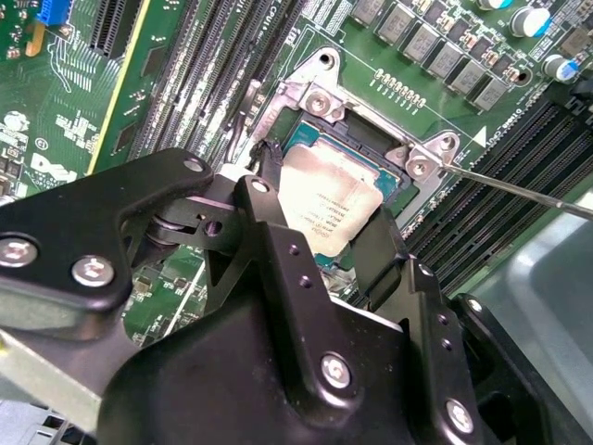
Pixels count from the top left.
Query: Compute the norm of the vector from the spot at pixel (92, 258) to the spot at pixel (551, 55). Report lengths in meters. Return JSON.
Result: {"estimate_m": 0.151}
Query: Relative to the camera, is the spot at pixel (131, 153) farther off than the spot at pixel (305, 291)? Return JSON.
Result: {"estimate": true}
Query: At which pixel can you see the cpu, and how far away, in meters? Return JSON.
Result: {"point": [329, 198], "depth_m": 0.148}
